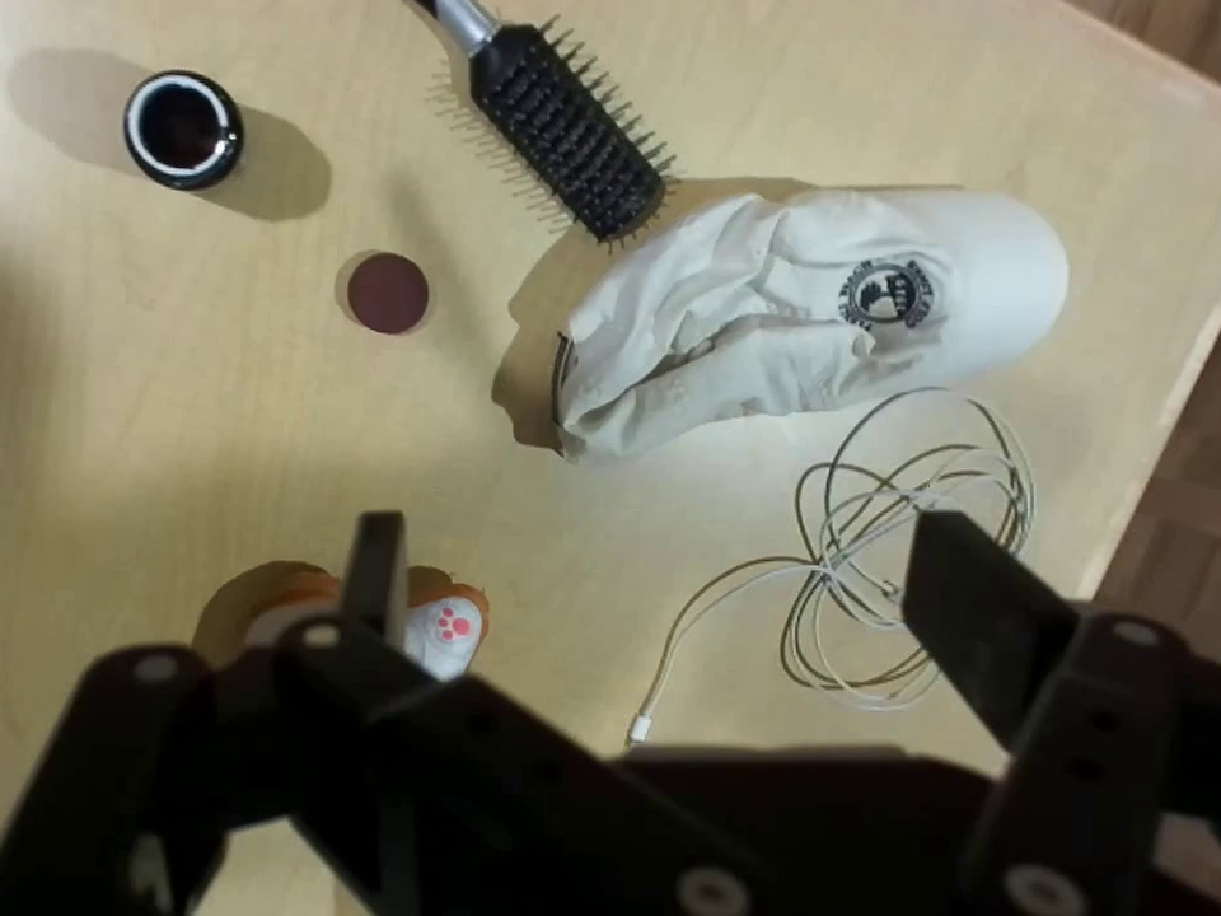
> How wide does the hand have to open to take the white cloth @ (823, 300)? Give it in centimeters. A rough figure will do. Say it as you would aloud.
twelve centimetres
